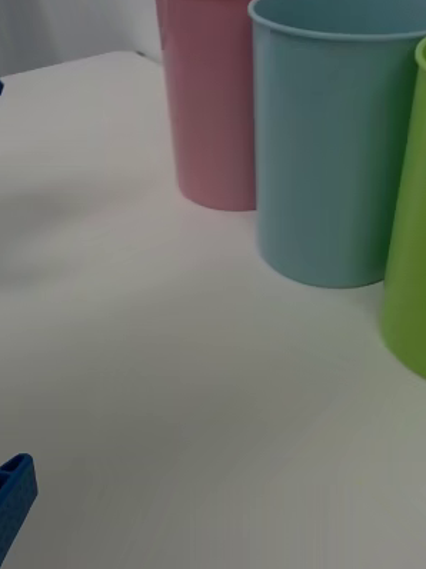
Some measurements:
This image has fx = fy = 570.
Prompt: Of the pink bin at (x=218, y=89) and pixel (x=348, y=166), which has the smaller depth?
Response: Pixel (x=348, y=166).

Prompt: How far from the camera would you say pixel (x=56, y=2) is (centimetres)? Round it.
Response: 129 cm.

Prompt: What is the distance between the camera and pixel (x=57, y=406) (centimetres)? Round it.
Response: 42 cm.

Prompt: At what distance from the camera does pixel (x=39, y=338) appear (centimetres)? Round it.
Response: 48 cm.

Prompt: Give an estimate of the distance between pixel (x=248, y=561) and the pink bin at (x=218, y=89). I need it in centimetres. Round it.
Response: 41 cm.

